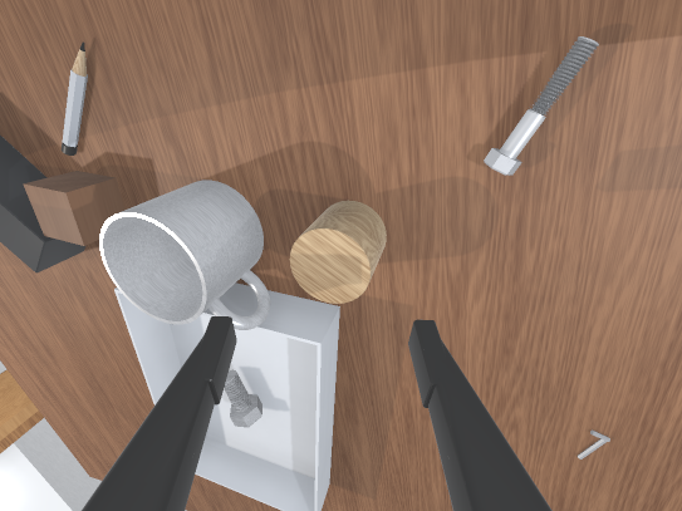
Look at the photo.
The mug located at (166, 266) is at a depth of 10.7 inches.
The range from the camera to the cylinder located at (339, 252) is 7.7 inches.
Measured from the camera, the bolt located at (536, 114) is 6.9 inches away.
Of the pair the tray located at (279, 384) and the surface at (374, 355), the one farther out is the tray located at (279, 384).
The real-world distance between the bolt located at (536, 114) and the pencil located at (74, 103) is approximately 12.7 inches.
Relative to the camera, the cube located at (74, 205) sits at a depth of 10.2 inches.
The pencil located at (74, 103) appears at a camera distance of 10.1 inches.
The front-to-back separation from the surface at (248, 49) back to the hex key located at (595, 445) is 2.1 inches.
